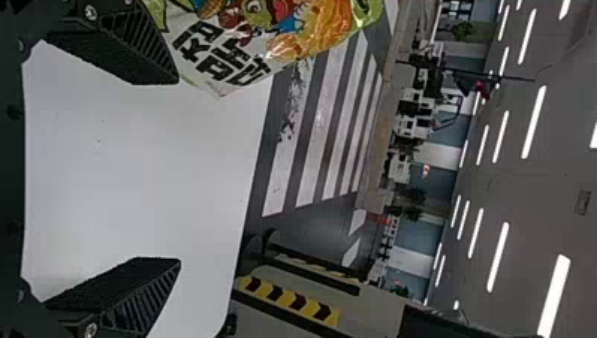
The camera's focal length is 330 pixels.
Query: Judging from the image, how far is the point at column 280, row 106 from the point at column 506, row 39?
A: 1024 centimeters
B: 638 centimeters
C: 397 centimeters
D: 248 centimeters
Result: A
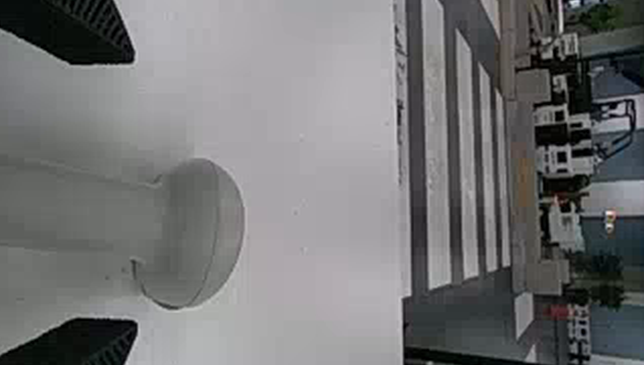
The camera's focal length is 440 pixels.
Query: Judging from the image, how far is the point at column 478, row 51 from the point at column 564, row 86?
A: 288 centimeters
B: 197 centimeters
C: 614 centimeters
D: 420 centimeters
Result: D
